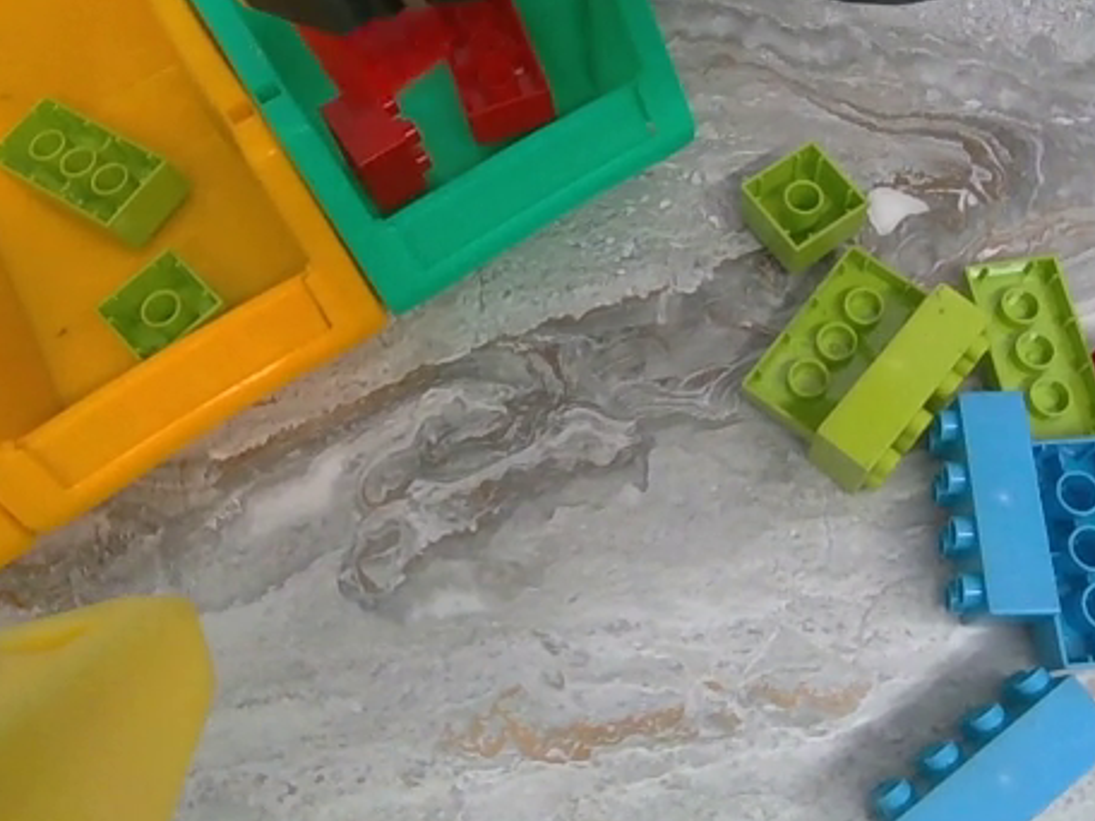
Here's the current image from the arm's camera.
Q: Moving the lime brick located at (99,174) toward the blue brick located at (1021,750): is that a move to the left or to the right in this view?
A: Right.
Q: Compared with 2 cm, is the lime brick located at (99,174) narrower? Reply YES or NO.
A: NO.
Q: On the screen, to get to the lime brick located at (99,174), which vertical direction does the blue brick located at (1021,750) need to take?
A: Up.
